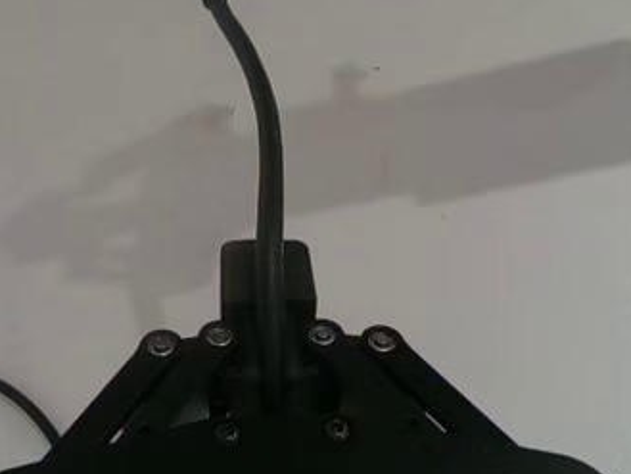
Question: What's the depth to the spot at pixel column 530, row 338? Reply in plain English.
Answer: Estimated at 0.274 meters.

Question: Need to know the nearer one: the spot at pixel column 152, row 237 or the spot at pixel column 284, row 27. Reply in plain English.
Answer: The spot at pixel column 152, row 237, I think.

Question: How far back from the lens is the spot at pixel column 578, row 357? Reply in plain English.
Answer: 0.266 meters or so.

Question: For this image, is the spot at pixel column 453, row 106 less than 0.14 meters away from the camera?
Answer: no

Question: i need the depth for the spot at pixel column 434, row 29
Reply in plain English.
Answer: 0.372 meters or so.

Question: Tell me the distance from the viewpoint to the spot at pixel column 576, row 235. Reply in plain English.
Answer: That's 0.291 meters.

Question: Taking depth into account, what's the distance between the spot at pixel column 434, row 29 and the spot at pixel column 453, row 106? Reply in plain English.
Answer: About 0.052 meters.

